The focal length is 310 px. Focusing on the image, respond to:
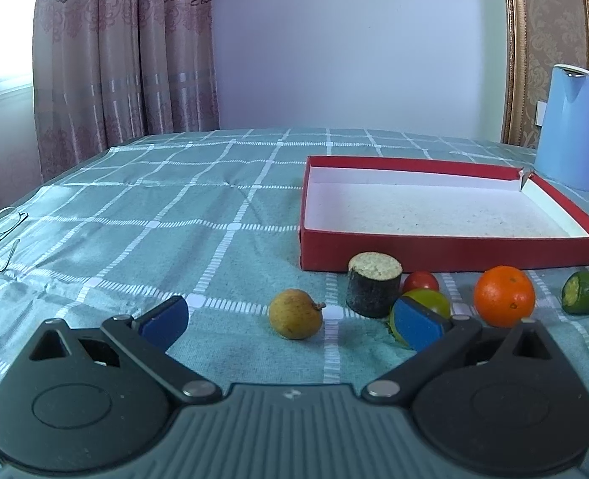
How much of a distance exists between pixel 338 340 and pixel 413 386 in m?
0.109

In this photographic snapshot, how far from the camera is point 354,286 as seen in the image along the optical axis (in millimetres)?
185

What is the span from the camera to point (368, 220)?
29.2 cm

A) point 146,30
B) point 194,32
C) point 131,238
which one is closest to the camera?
point 131,238

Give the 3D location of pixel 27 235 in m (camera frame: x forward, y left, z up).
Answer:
(0.273, 0.316, 0.000)

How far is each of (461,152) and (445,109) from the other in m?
0.602

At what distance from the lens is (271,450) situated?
0.150 feet

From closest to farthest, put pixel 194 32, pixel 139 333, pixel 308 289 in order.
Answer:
pixel 139 333 < pixel 308 289 < pixel 194 32

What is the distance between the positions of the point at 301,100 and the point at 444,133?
0.588 m

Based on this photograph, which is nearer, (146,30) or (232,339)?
(232,339)

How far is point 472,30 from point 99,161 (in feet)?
4.085

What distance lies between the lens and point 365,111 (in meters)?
1.130

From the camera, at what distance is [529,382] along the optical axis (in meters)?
0.053

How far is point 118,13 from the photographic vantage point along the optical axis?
65.4 centimetres

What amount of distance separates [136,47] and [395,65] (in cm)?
93.9

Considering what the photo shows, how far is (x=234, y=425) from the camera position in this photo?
52mm

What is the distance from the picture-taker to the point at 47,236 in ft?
0.887

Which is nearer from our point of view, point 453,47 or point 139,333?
point 139,333

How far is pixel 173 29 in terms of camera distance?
3.246ft

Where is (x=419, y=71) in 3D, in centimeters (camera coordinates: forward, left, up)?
(98.1, -46.8, 61.6)

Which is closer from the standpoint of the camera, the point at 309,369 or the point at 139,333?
the point at 139,333

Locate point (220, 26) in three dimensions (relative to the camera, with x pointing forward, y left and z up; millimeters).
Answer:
(1130, 326, 933)

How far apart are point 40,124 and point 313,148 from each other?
0.723 meters
